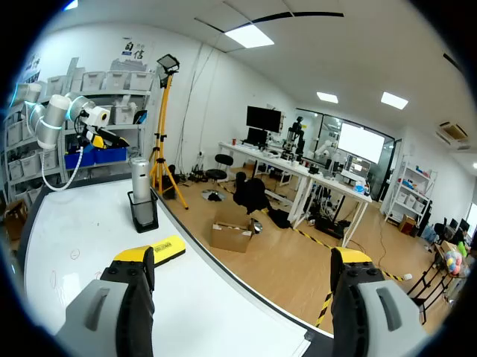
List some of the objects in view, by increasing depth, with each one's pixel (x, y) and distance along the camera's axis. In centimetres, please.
1. black mesh pen holder: [144, 214]; 35.6 cm
2. white storage bin: [140, 80]; 123.4 cm
3. cardboard box: [232, 229]; 128.5 cm
4. yellow tripod: [160, 163]; 171.7 cm
5. white desk: [299, 171]; 174.4 cm
6. black stool: [215, 175]; 212.2 cm
7. black monitor: [269, 120]; 230.7 cm

